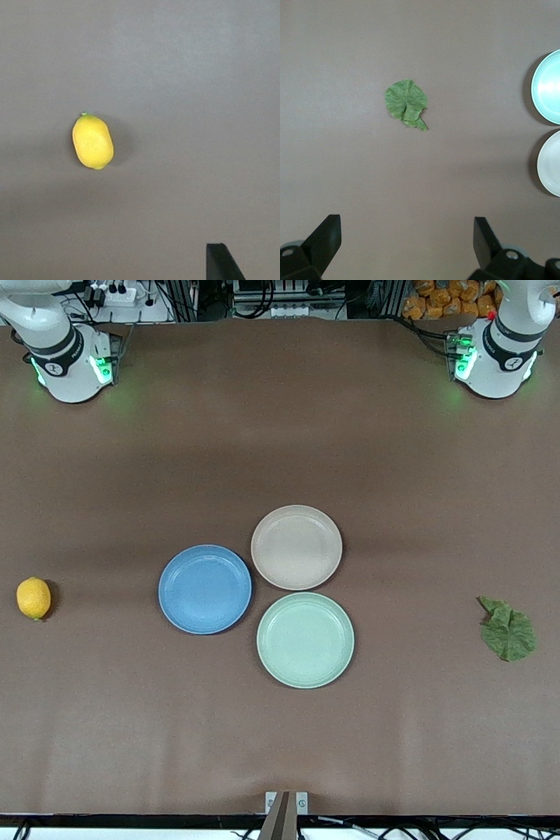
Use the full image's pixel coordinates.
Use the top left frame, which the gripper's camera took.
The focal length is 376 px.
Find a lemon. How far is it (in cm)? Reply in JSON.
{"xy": [92, 141], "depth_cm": 57.3}
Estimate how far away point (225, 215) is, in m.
0.636
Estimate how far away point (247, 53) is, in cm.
61.8
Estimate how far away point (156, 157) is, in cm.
63.1
